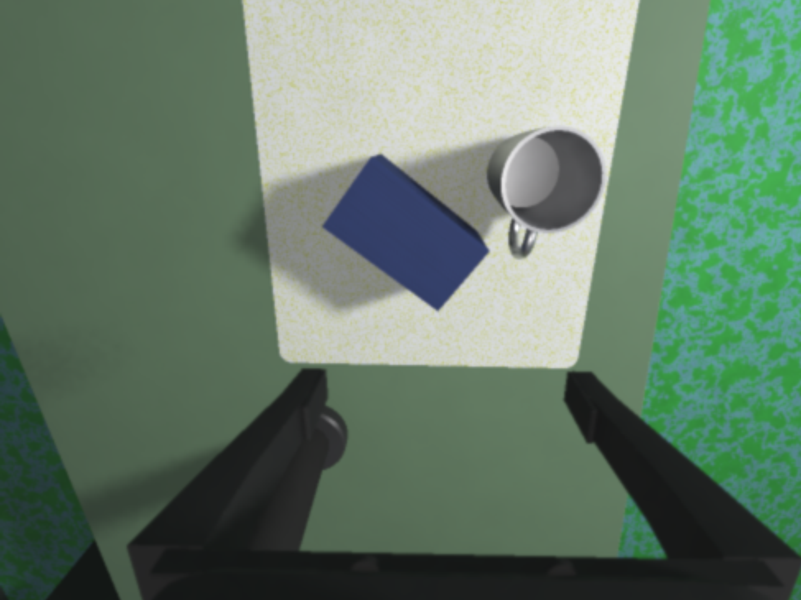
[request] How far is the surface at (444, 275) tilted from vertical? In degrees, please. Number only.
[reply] 90
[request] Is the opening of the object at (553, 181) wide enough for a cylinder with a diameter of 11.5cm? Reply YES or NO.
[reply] NO.
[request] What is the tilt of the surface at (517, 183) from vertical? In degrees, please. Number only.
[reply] 90
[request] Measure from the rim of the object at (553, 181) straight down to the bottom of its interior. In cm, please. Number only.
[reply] 9.6
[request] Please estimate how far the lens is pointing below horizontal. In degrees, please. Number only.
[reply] 69
